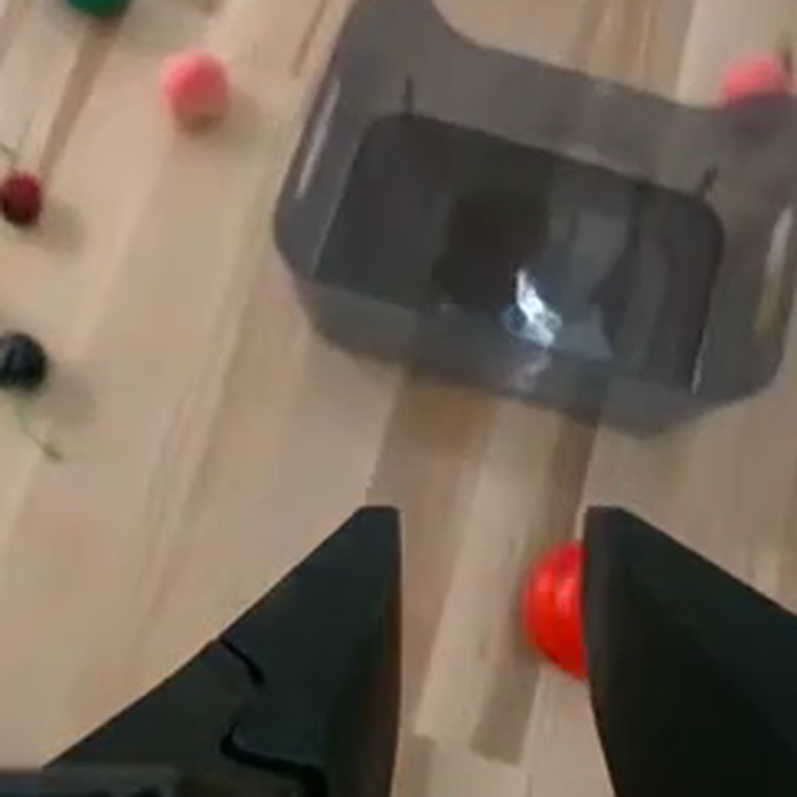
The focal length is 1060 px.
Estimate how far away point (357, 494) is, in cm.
44.6
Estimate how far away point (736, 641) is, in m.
0.075
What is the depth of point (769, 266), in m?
0.454
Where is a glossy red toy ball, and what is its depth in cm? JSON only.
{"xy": [553, 576], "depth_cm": 41.2}
